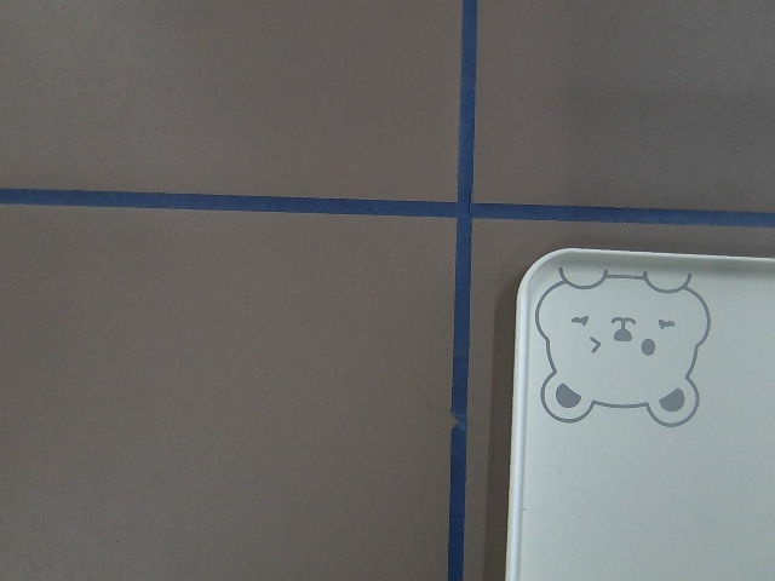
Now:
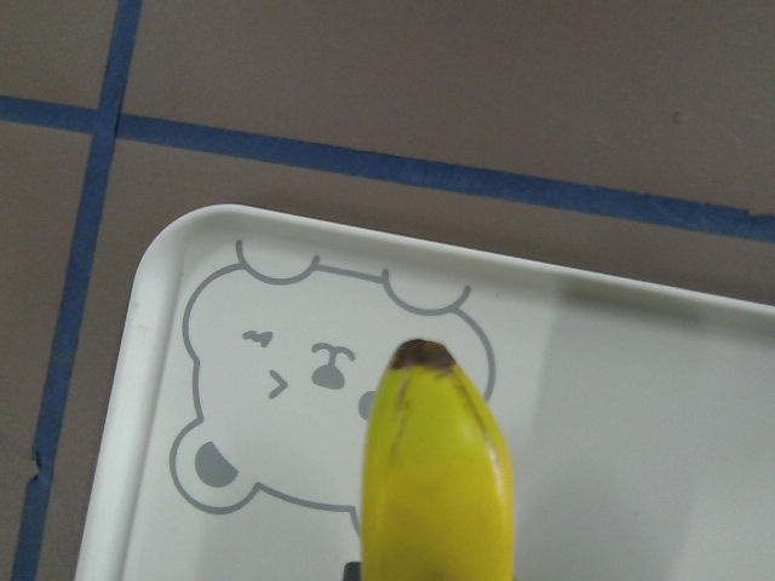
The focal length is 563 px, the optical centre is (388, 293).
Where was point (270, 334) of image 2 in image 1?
[587, 317]
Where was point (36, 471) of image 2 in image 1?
[456, 421]
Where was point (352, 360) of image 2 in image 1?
[634, 323]
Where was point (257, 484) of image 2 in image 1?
[593, 401]
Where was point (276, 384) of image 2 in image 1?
[594, 344]
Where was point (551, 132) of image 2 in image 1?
[717, 187]
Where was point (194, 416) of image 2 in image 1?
[551, 371]
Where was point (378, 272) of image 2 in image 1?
[641, 274]
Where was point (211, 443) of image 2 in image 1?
[563, 384]
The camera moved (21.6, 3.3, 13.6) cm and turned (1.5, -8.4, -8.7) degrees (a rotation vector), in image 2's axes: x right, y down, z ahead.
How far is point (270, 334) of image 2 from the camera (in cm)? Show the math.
Match in image 1: (587, 317)
Lens distortion: small
With the camera's turn undone = (587, 317) rotated by (-1.5, 8.4, 8.7) degrees = (678, 372)
Parallax in x = 678 - 270 = 408 px
Pixels from centre = 678 - 388 = 290 px
Depth = (focal length · move right - pixels from centre · move ahead) / parallax = (563 · 21.6 - 290 · 13.6) / 408 = (12160.8 - 3944) / 408 = 8216.8 / 408 = 20.1 cm
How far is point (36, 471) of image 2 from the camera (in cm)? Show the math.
Match in image 1: (456, 421)
Lens distortion: small
With the camera's turn undone = (456, 421) rotated by (-1.5, 8.4, 8.7) degrees = (520, 456)
Parallax in x = 520 - 36 = 484 px
Pixels from centre = 520 - 388 = 132 px
Depth = (focal length · move right - pixels from centre · move ahead) / parallax = (563 · 21.6 - 132 · 13.6) / 484 = (12160.8 - 1795.2) / 484 = 10365.6 / 484 = 21.4 cm
